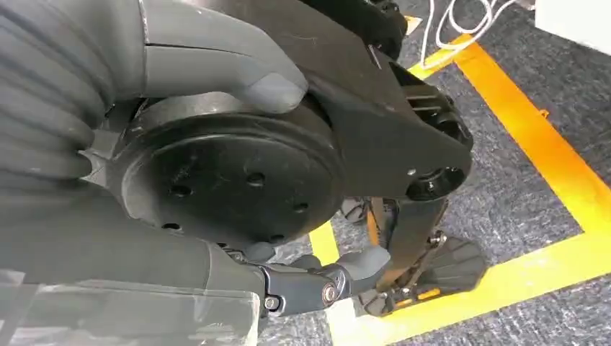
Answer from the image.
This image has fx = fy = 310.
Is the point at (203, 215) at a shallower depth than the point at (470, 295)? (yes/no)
Yes.

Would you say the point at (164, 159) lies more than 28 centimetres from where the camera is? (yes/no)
No.

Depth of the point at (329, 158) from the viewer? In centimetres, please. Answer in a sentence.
I'd estimate 14.0 centimetres.

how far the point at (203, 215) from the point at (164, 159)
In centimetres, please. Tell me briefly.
3.6 centimetres

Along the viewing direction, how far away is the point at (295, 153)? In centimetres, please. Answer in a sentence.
The camera is 13.1 centimetres from the point at (295, 153).

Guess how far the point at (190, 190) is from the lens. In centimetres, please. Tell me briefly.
Close to 13.6 centimetres.

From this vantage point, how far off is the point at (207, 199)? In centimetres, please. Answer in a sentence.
The camera is 14.0 centimetres from the point at (207, 199).

